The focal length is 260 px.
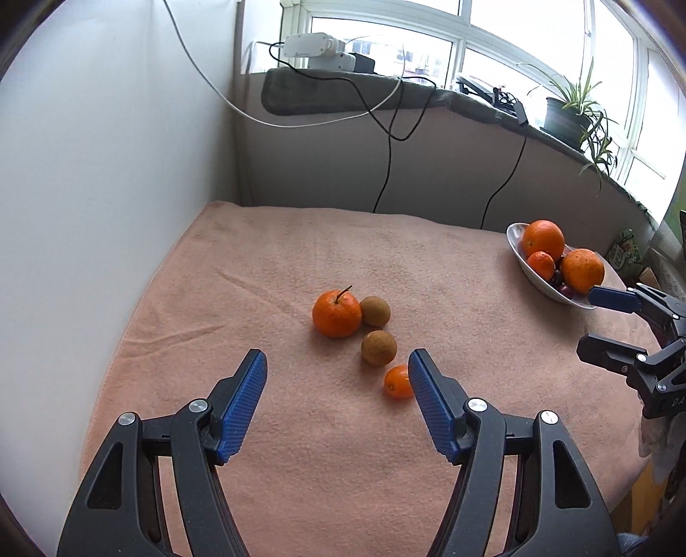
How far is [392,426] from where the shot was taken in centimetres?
15.2

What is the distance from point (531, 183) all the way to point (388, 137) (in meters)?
0.343

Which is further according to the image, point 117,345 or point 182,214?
point 182,214

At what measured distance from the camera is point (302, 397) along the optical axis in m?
0.163

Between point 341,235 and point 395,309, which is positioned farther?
point 341,235

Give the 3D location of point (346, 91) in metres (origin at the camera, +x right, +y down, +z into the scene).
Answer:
(0.013, -0.309, 0.338)

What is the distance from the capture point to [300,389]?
0.167m

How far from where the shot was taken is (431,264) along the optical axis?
279mm

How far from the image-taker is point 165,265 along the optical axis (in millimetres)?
227

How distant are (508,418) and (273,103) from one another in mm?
466

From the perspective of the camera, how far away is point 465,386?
0.176 metres

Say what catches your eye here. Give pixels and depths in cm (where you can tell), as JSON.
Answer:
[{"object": "potted plant", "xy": [568, 115]}, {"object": "small kumquat", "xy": [398, 383], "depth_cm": 16.1}, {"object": "towel", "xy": [299, 265], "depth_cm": 25.7}, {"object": "stemmed tangerine", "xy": [337, 313], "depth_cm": 18.9}]

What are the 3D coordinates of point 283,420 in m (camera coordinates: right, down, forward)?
(-0.035, 0.086, 0.149)

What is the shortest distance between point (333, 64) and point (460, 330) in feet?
1.468

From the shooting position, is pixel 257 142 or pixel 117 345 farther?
pixel 257 142

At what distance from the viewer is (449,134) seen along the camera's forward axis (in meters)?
0.380

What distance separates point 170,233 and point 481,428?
0.997 ft

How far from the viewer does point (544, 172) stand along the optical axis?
41.1 cm
